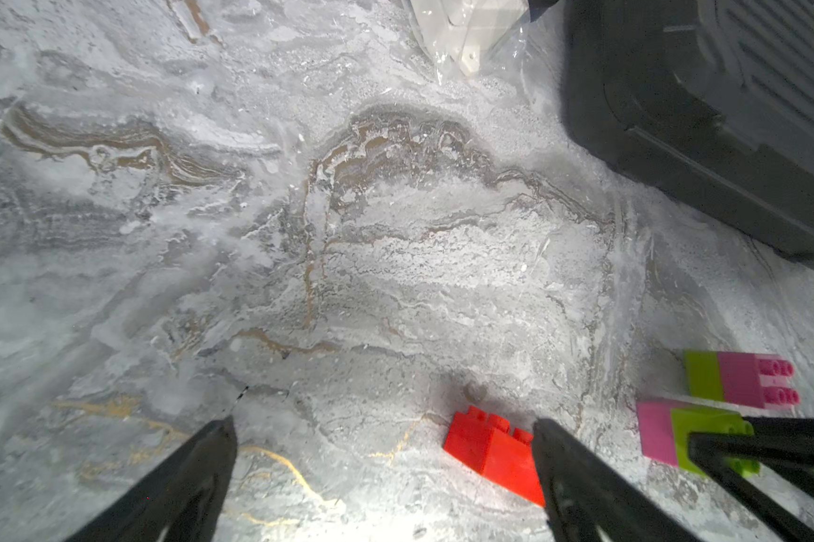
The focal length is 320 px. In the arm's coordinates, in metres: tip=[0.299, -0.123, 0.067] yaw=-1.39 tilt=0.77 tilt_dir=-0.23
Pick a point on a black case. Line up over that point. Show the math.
Black case: at (703, 88)
Spot straight below the gripper: (339, 402)
Gap right in the picture ≈ 0.177 m
Gap up in the picture ≈ 0.151 m
Picture right, in the arm's axes = (cos(yaw), sin(yaw)) = (cos(-1.39), sin(-1.39)) = (0.180, -0.984)
Picture up, in the arm's axes = (-sin(yaw), cos(yaw)) = (0.984, 0.180)
Move = gap right × picture right + gap up × picture up = 0.177 × (0.180, -0.984) + 0.151 × (0.984, 0.180) = (0.180, -0.147) m
Target = tip + move = (0.299, -0.123) + (0.180, -0.147) = (0.479, -0.270) m
Length of the move = √(0.180² + (-0.147)²) = 0.232 m
Lined up already (within 0.02 m)? 0.232 ≥ 0.02, so no
